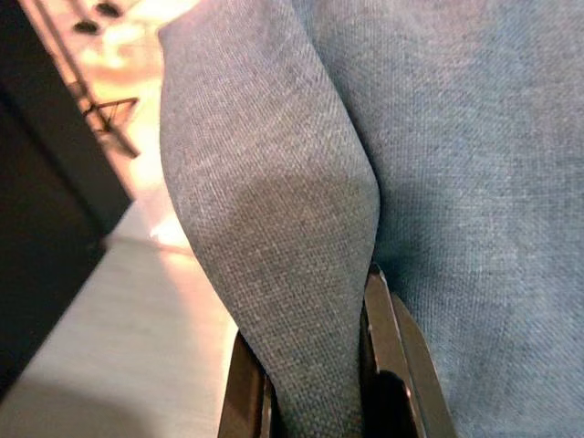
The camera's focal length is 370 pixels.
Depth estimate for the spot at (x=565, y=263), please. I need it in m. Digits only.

0.088

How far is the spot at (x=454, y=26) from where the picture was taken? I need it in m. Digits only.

0.093

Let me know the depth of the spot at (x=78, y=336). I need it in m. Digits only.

0.843

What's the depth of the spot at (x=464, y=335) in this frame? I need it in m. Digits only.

0.089

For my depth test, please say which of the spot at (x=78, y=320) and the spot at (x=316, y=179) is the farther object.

spot at (x=78, y=320)

